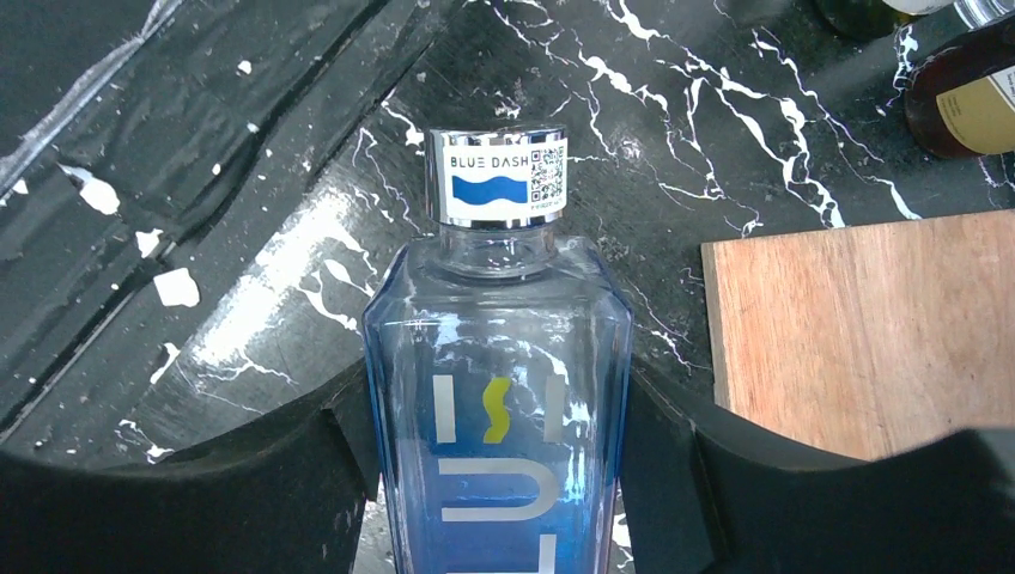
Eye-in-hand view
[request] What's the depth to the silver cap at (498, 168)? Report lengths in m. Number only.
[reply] 0.108
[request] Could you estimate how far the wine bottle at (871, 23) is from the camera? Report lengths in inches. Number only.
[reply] 11.7
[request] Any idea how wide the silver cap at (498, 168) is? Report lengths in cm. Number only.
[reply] 2.0
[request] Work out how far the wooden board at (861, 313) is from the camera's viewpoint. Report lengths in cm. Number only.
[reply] 30.2
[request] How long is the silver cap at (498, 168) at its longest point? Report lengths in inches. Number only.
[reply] 1.2
